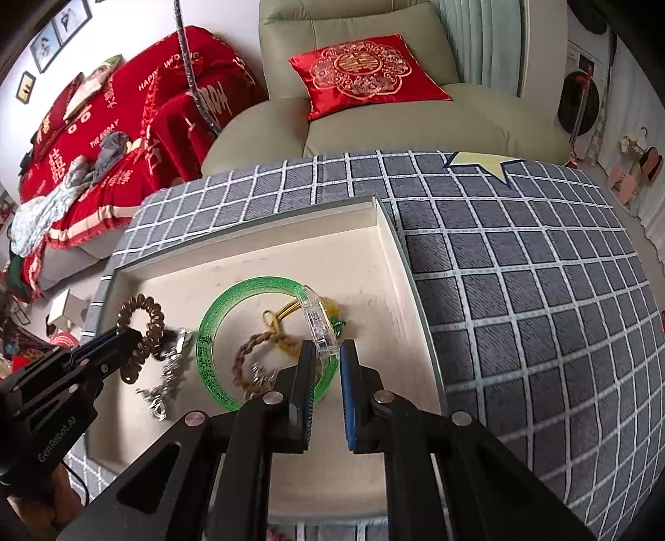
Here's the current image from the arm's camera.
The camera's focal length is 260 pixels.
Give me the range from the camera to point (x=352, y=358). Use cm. roughly 10.0 centimeters
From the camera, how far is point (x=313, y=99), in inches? roughly 23.9 inches
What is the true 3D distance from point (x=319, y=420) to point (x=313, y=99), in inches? roughly 30.7 inches
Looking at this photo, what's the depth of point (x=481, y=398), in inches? roughly 5.2 inches
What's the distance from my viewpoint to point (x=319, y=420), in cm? roughly 14.5 centimeters
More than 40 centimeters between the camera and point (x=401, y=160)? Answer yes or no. no
